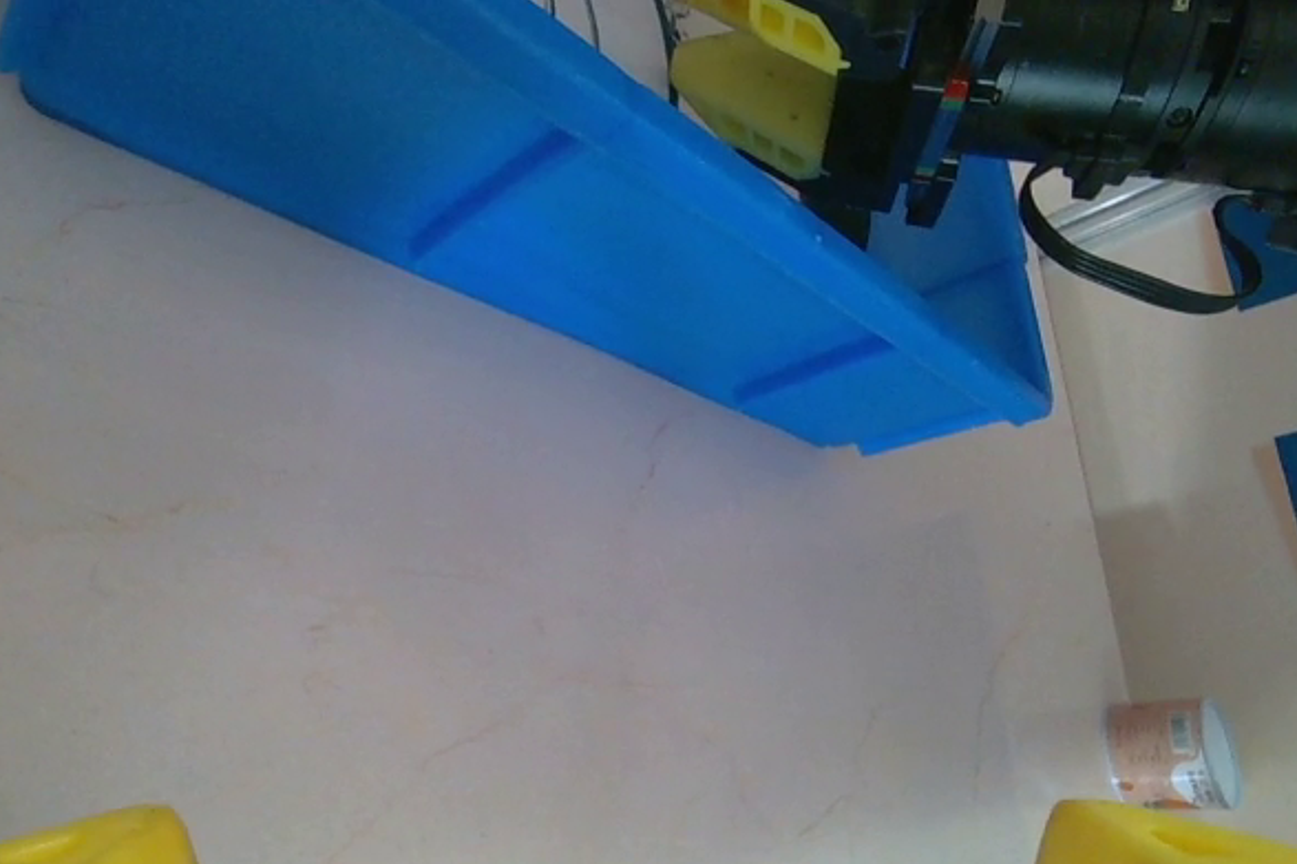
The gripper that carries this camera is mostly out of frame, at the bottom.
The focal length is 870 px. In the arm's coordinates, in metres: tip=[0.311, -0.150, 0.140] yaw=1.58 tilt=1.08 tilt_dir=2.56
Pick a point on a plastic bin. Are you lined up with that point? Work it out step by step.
Plastic bin: pixel (555, 208)
Where the gripper would land, going straight down: (172, 857)
Error right in the image: about 0.044 m
Error up in the image: about 0.153 m
Image right, in the arm's axes = (cos(yaw), sin(yaw)) = (cos(1.58), sin(1.58)) = (-0.009, 1.000)
Image up, in the arm's axes = (-sin(yaw), cos(yaw)) = (-1.000, -0.009)
Move = error right * image right + error up * image up = 0.044 * (-0.009, 1.000) + 0.153 * (-1.000, -0.009) = (-0.153, 0.043) m
Target = tip + move = (0.311, -0.150) + (-0.153, 0.043) = (0.158, -0.107) m
Distance to move = sqrt((-0.153)^2 + 0.043^2) = 0.159 m
Lined up (within 0.02 m)? 0.159 >= 0.02, so no
